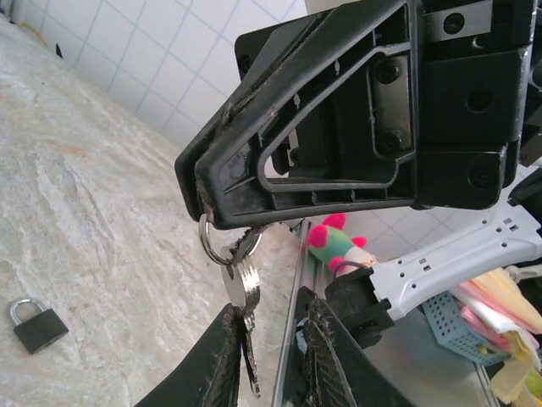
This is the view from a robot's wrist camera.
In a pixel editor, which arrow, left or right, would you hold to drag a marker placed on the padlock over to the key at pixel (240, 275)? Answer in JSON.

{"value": "right"}

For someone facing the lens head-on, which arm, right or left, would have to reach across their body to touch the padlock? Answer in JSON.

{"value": "left"}

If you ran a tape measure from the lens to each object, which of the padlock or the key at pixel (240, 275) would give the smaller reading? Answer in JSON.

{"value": "the key"}

